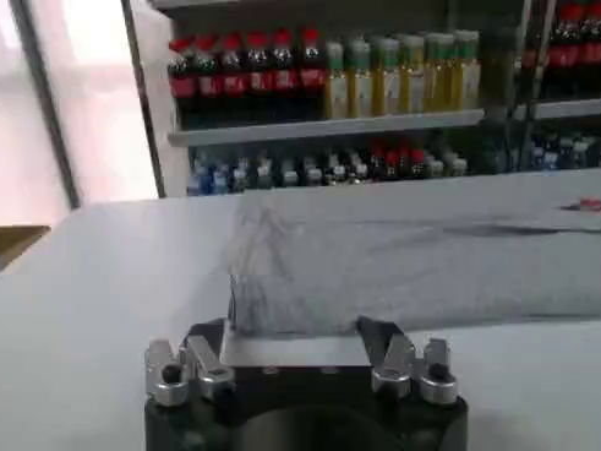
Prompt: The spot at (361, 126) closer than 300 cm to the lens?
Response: yes

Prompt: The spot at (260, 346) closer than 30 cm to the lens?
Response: yes

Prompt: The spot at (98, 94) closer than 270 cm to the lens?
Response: yes

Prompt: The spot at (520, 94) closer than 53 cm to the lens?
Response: no

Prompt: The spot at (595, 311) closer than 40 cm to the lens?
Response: yes

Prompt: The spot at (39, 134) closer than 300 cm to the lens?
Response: yes

